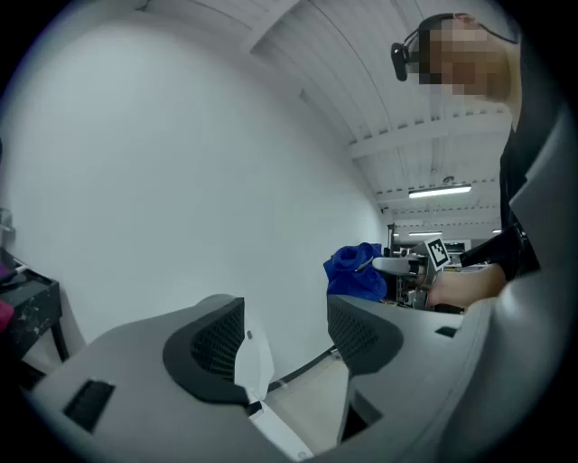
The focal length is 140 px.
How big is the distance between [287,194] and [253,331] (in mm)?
788

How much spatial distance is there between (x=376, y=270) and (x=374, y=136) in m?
2.007

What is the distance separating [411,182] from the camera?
1.957 metres

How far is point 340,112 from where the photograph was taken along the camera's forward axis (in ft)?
4.147

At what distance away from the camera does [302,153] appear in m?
1.065

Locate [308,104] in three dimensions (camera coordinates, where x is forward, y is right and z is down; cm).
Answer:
(125.3, 22.4, -147.1)

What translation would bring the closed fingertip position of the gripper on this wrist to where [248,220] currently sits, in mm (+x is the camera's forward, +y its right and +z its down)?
(593, -222, -105)

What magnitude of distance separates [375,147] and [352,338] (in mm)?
2064

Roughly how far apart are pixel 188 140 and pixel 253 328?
0.904 m

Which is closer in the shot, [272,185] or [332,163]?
[272,185]

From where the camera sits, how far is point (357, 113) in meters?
1.218

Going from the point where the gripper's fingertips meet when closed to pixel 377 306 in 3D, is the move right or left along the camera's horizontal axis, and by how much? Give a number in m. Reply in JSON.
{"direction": "right", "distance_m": 0.042}

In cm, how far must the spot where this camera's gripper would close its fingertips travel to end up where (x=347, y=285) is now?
14.1

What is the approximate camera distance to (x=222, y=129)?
634mm

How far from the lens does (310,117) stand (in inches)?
49.64

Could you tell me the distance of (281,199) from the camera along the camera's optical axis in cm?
86.2

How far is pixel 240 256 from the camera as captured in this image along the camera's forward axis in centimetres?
65.0

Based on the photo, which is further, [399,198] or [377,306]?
[399,198]

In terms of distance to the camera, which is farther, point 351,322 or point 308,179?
point 308,179

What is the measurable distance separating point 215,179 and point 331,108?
5.232 ft

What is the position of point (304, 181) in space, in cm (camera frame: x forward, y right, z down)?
(103.4, 12.2, -38.4)

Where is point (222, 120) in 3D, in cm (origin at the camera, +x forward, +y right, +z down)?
(63.2, -39.5, -64.9)

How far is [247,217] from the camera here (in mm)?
699

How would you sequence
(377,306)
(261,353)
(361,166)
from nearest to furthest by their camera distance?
(377,306) → (261,353) → (361,166)

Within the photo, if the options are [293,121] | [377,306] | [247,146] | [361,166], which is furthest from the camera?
[361,166]

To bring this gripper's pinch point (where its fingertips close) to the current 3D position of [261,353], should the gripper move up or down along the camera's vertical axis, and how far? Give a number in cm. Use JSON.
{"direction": "down", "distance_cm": 45.1}

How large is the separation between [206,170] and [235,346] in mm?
728
